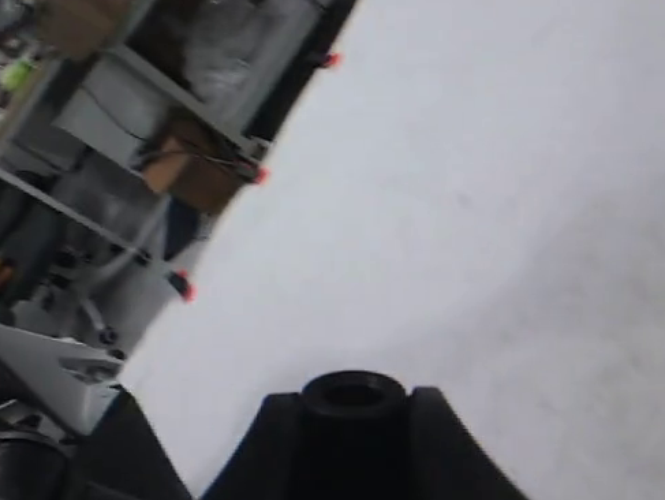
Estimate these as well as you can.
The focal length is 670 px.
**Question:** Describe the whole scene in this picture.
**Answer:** A broad white surface fills most of the view, with a few small red-tipped clips or pieces along its left edge. Beyond that edge is a cluttered area with grey shelving or framing, cardboard boxes and cables. Dark equipment with a round, ring-like top shows at the bottom, and the image is a bit blurry.

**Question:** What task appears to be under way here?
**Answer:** The task can't be told from this view, which mainly shows a mostly bare white surface below the dark equipment.

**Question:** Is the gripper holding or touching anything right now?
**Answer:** It isn't clear, because the black part at the bottom edge with a round, ring-like top could be the gripper itself or something it holds.

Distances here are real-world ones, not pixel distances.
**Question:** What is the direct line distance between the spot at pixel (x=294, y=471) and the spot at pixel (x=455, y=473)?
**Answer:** 0.9 inches

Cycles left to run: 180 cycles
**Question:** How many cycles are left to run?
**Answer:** 180 cycles

